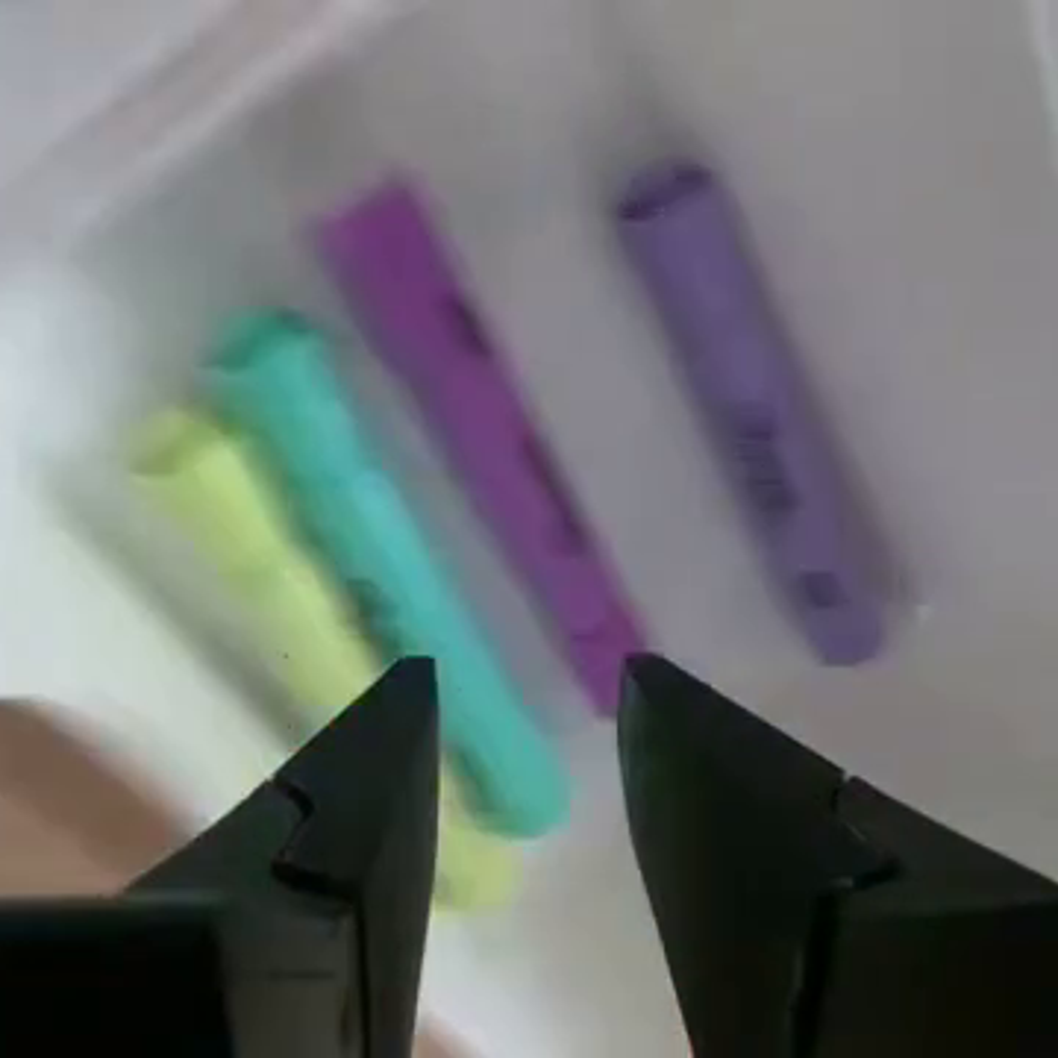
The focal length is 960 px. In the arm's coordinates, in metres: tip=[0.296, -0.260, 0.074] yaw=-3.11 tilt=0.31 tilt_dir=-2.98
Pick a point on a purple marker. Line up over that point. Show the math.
Purple marker: pixel (680, 230)
Spot straight below the gripper: (391, 532)
Gap right in the image: about 0.053 m
Gap up in the image: about 0.049 m
Image right, in the arm's axes = (cos(yaw), sin(yaw)) = (cos(-3.11), sin(-3.11)) = (-1.000, -0.032)
Image up, in the arm's axes = (-sin(yaw), cos(yaw)) = (0.032, -1.000)
Move = gap right * image right + gap up * image up = 0.053 * (-1.000, -0.032) + 0.049 * (0.032, -1.000) = (-0.051, -0.051) m
Goal = tip + move = (0.296, -0.260) + (-0.051, -0.051) = (0.245, -0.311) m
Length of the move = sqrt((-0.051)^2 + (-0.051)^2) = 0.072 m
Already lined up (within 0.02 m)? 0.072 >= 0.02, so no
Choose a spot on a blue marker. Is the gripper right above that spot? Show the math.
Blue marker: pixel (283, 401)
Spot straight below the gripper: (391, 532)
Gap right in the image: about -0.017 m
Gap up in the image: about 0.024 m
Image right, in the arm's axes = (cos(yaw), sin(yaw)) = (cos(-3.11), sin(-3.11)) = (-1.000, -0.032)
Image up, in the arm's axes = (-sin(yaw), cos(yaw)) = (0.032, -1.000)
Move = gap right * image right + gap up * image up = -0.017 * (-1.000, -0.032) + 0.024 * (0.032, -1.000) = (0.018, -0.023) m
Goal = tip + move = (0.296, -0.260) + (0.018, -0.023) = (0.314, -0.283) m
Length of the move = sqrt(0.018^2 + (-0.023)^2) = 0.029 m
Lined up (within 0.02 m)? 0.029 >= 0.02, so no
